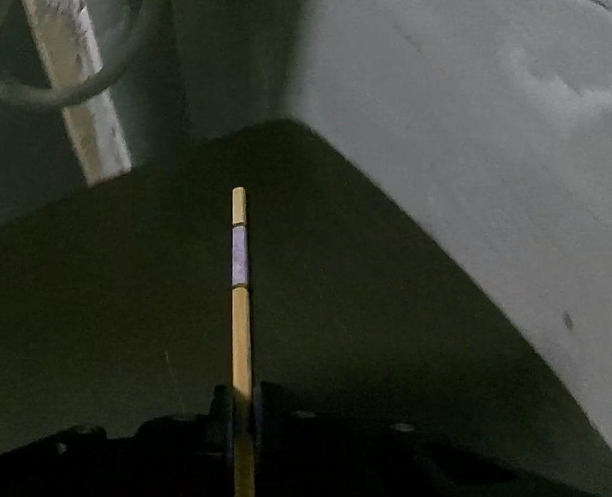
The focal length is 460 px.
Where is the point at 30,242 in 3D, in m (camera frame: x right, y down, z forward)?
(-0.153, -0.006, 0.221)

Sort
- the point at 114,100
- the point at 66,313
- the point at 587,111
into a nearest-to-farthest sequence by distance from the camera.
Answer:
the point at 587,111, the point at 66,313, the point at 114,100

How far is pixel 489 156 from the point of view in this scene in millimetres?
186

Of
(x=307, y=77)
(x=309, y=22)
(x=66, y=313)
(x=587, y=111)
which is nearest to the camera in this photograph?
(x=587, y=111)

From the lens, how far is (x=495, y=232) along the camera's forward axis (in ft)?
0.657

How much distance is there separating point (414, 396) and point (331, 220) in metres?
0.099

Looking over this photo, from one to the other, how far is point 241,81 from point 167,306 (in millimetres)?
230

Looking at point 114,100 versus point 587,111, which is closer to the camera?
point 587,111

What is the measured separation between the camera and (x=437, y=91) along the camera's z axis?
0.196 metres

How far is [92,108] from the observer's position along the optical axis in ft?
1.515

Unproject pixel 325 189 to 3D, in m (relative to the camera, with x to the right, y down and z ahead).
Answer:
(0.011, -0.032, 0.246)

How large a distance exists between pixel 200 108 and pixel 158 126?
0.072m

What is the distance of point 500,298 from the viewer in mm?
206

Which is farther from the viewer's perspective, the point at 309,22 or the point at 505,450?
the point at 309,22

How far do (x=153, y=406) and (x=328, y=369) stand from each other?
71mm

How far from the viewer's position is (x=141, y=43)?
391mm

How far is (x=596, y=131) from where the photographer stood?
133mm

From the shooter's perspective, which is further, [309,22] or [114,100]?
[114,100]

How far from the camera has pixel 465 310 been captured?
0.638 feet

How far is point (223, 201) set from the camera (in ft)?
0.787

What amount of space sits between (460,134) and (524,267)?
66 millimetres

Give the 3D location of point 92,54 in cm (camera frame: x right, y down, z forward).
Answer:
(-21.8, -21.3, 41.4)

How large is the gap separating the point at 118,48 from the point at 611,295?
0.448 meters
